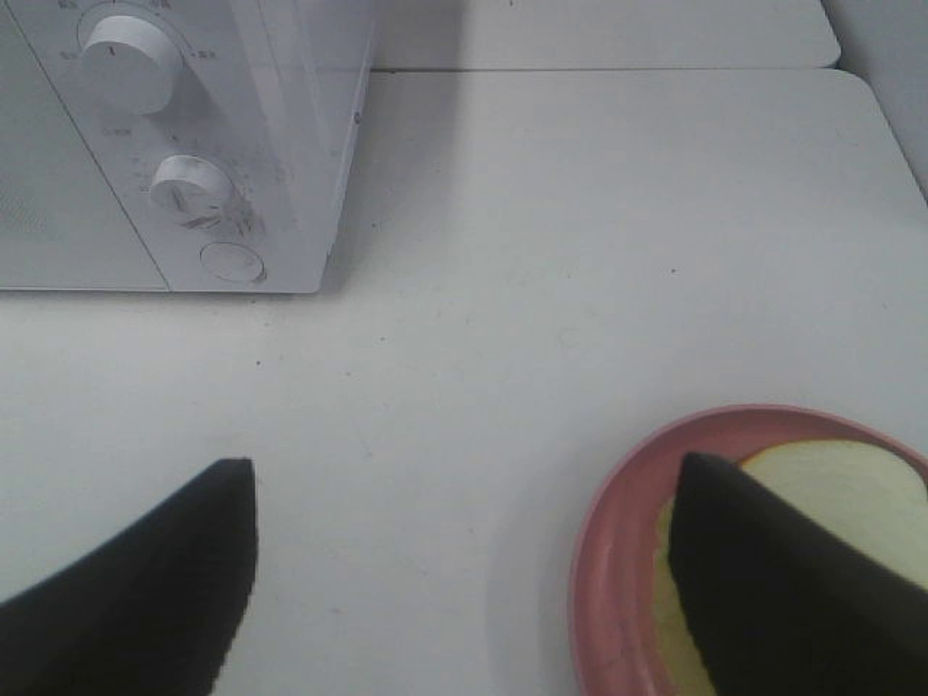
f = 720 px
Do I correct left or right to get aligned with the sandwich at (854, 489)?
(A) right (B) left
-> A
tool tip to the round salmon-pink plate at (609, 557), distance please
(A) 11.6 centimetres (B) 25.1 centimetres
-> B
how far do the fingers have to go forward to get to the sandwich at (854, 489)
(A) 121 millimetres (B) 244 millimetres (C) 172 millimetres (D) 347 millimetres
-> C
